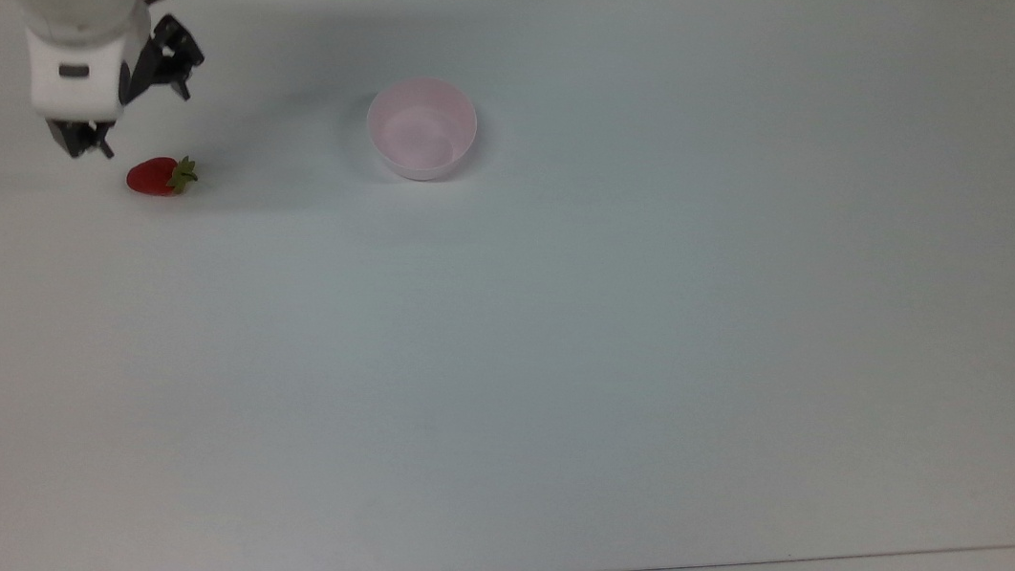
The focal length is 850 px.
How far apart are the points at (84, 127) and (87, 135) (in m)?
0.009
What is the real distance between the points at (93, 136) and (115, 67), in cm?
15.9
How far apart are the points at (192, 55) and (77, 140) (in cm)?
12.9
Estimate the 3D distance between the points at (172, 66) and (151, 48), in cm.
9.8
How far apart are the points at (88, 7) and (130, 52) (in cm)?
6.0
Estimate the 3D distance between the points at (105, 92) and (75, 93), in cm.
2.1
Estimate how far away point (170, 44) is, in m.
0.773
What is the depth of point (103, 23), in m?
0.618
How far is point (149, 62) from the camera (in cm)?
71.4
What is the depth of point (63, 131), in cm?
73.1
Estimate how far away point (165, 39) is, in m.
0.762
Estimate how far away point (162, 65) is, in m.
0.790
